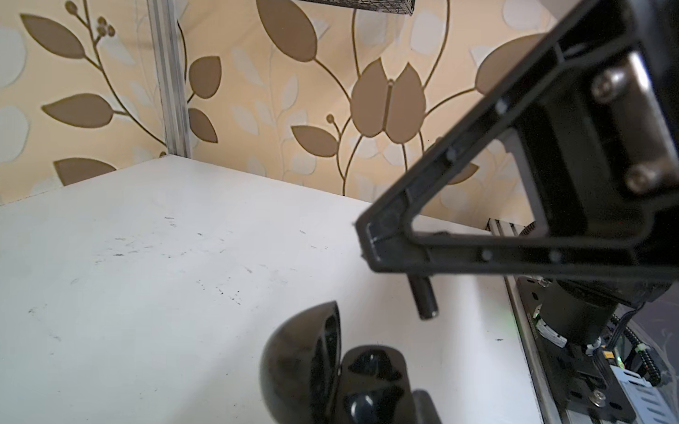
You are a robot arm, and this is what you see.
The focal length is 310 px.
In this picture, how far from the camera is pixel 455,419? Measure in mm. 245 millimetres.
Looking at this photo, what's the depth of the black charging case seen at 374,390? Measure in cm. 7.4 centimetres.
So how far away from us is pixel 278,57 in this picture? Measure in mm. 661 millimetres.
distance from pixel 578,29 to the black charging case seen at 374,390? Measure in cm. 9.2 centimetres.
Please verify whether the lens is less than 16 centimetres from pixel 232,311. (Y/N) N.
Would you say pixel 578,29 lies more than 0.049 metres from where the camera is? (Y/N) Y.
